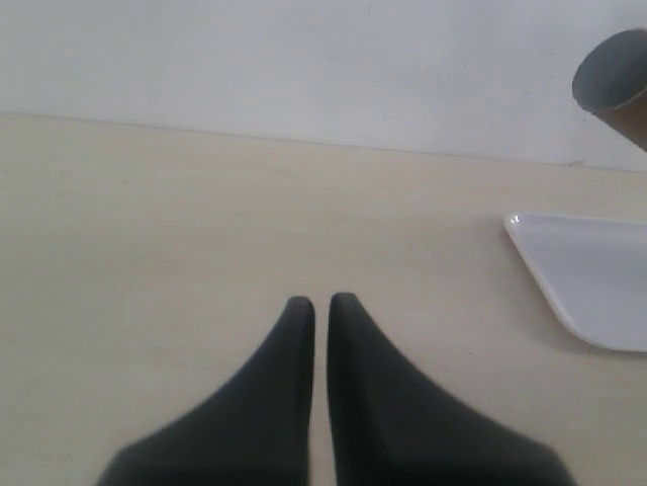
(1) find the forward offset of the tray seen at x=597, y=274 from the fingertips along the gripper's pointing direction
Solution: 32.2 cm
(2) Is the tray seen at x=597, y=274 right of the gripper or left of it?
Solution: Right
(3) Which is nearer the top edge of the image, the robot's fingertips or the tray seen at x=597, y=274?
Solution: The tray seen at x=597, y=274
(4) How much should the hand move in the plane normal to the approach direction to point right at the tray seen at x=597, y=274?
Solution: 25.7 cm right; 14.1 cm down
